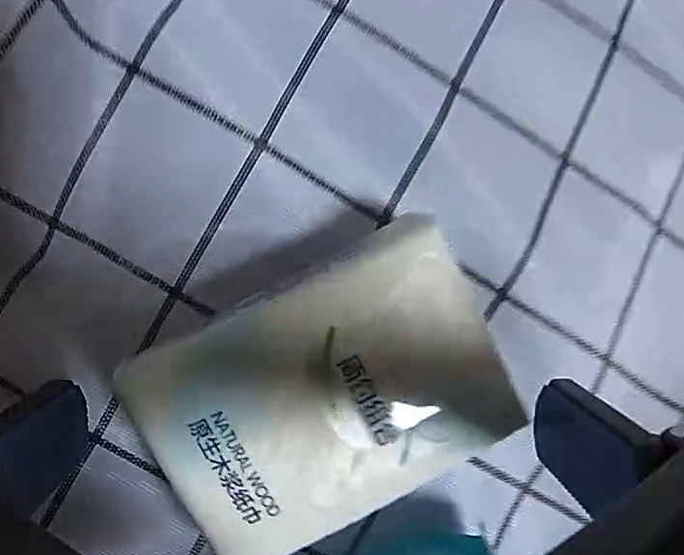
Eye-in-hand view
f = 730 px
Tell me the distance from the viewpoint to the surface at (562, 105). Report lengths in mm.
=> 174
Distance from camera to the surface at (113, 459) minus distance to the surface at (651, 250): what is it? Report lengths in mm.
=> -24
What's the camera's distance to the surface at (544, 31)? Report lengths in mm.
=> 175
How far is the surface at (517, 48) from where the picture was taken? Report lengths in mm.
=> 172
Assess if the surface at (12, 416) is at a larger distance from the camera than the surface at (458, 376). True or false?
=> false
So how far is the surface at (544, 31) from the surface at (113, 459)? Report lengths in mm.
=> 147
